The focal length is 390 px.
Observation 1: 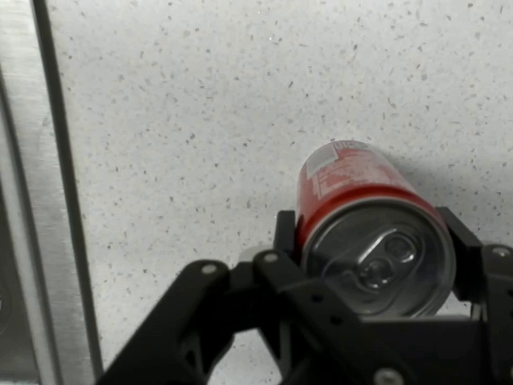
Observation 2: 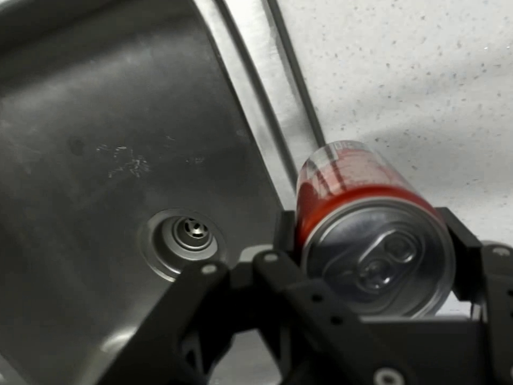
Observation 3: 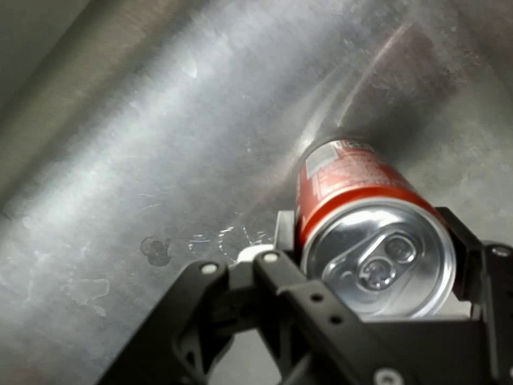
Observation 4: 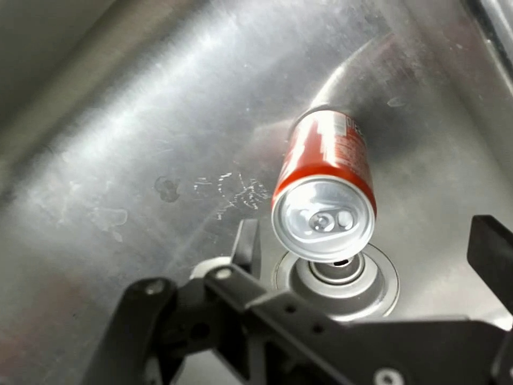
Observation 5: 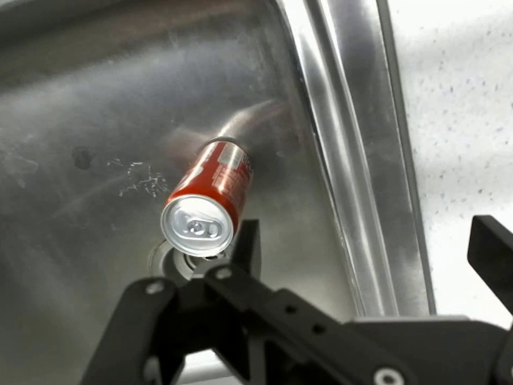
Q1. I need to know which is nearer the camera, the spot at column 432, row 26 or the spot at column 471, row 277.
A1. the spot at column 432, row 26

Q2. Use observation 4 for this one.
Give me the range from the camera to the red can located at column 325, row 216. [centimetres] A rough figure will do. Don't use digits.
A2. eighteen centimetres

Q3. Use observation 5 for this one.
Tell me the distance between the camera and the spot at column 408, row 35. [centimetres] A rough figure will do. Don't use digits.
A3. twenty centimetres

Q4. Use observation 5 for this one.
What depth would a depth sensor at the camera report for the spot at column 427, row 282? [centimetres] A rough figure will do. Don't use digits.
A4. twenty-seven centimetres

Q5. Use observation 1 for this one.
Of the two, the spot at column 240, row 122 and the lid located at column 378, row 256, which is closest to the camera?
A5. the lid located at column 378, row 256

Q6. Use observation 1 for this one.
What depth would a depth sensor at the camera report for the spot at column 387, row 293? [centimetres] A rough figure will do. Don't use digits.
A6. fourteen centimetres

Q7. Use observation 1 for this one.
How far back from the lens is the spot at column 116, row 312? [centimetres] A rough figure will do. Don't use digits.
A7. twenty-eight centimetres

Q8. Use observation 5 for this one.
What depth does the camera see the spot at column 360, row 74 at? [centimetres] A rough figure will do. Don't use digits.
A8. twenty-one centimetres

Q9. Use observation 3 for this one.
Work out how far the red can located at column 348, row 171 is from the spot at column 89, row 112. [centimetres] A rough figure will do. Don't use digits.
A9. fifteen centimetres

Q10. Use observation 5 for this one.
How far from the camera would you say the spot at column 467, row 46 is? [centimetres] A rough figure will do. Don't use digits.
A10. twenty centimetres

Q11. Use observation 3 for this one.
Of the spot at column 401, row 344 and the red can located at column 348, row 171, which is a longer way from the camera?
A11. the red can located at column 348, row 171

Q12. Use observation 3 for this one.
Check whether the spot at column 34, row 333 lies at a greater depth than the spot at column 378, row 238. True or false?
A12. true

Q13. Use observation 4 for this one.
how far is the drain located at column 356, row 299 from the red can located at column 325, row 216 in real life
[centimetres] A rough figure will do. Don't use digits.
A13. twenty-one centimetres

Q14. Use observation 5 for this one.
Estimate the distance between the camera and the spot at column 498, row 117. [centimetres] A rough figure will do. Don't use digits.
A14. twenty-one centimetres

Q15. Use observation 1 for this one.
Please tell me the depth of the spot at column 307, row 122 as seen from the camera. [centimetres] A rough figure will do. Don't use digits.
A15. twenty-three centimetres

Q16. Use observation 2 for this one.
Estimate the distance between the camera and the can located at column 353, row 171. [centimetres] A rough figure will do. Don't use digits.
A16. seventeen centimetres

